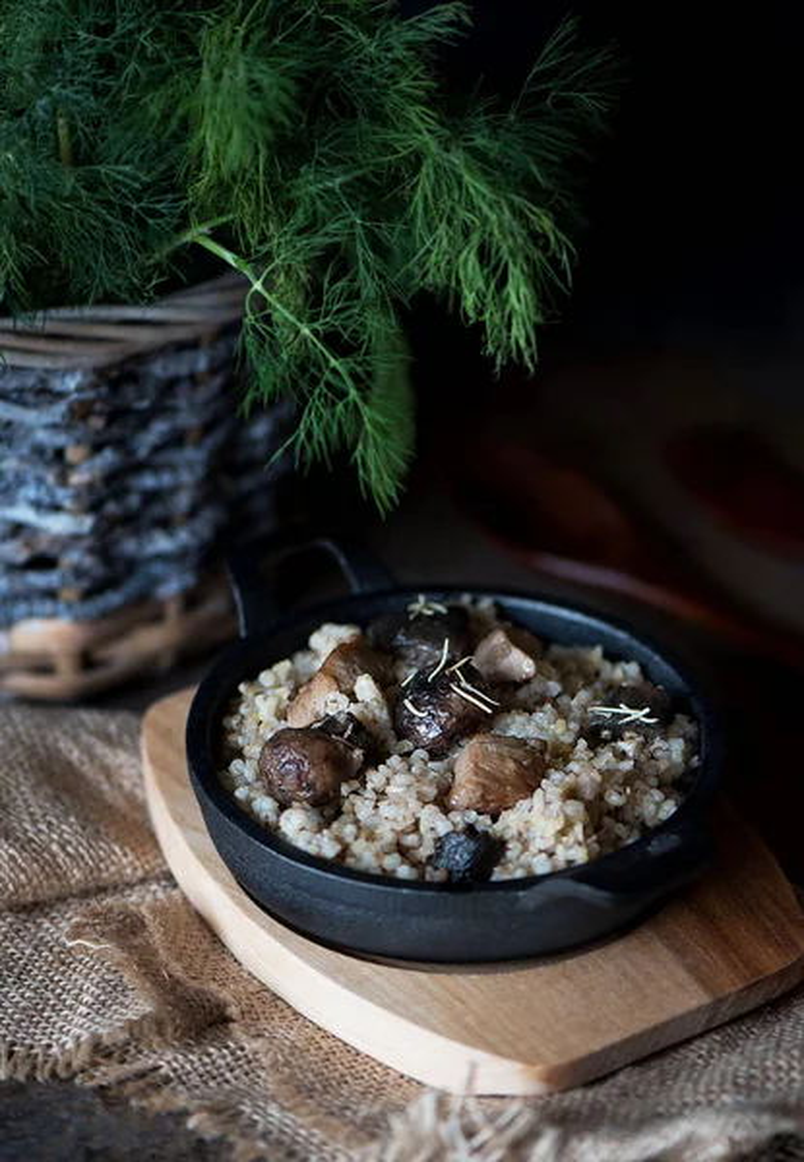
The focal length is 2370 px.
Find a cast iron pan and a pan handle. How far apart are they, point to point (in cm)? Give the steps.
Cast iron pan: pixel (438, 905), depth ~ 66.5 cm
Pan handle: pixel (648, 874), depth ~ 66.3 cm
Offset in the image plane ~ 5.9 cm
Depth offset = 66.5 - 66.3 = 0.2 cm
Total distance = sqrt(offset in the image plane**2 + depth offset**2) = sqrt(5.9**2 + 0.2**2) = 5.9 cm
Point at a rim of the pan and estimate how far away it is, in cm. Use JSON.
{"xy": [388, 882], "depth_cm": 66.7}
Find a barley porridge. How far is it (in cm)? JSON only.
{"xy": [454, 748], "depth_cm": 72.4}
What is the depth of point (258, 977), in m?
0.73
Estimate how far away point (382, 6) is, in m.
0.74
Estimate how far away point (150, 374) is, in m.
0.81
